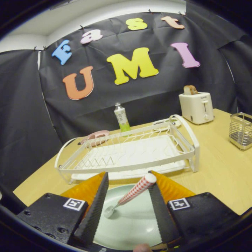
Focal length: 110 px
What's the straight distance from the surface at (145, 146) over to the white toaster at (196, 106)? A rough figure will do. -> About 33 cm
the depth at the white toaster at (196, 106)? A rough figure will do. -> About 46 cm
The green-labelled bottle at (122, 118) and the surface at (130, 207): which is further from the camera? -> The green-labelled bottle at (122, 118)
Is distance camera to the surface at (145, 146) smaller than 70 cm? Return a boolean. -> True
